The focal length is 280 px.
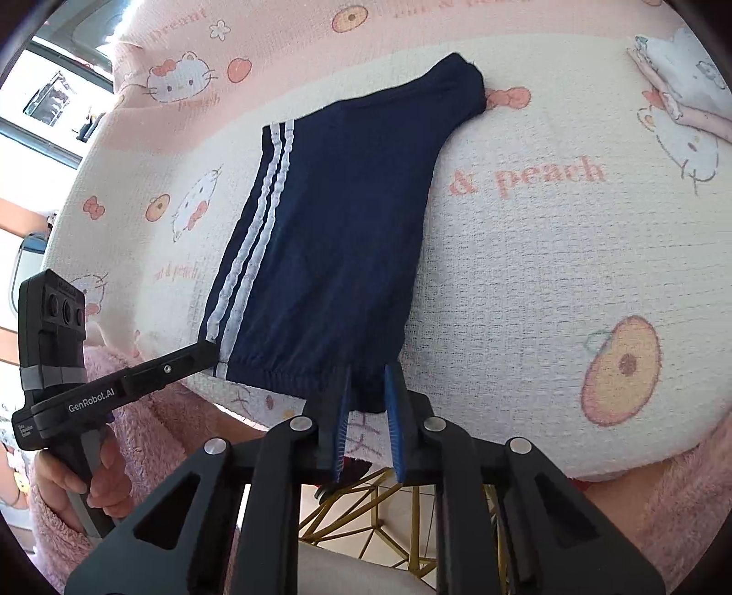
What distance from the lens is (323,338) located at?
158mm

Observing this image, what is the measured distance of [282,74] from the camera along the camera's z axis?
33.9 cm

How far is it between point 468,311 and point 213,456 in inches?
5.15

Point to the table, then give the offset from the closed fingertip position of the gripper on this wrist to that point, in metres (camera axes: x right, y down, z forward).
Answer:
(526,284), offset (0.082, -0.045, 0.000)

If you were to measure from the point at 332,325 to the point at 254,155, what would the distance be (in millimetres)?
262

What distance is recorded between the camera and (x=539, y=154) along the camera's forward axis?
137 millimetres

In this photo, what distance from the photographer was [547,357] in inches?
4.54

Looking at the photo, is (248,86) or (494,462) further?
(248,86)

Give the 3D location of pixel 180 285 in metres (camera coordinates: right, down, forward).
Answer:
(-0.233, -0.020, 0.306)

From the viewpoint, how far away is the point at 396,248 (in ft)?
0.535

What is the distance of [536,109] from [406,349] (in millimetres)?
194

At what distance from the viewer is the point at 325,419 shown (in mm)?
81

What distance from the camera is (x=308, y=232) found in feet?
0.619

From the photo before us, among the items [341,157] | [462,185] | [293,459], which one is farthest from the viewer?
[341,157]

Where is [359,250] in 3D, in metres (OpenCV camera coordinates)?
(-0.003, -0.031, 0.172)

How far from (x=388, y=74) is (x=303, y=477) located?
1.066 feet

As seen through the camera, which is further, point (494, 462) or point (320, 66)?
point (320, 66)

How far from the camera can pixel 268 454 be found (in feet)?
0.206
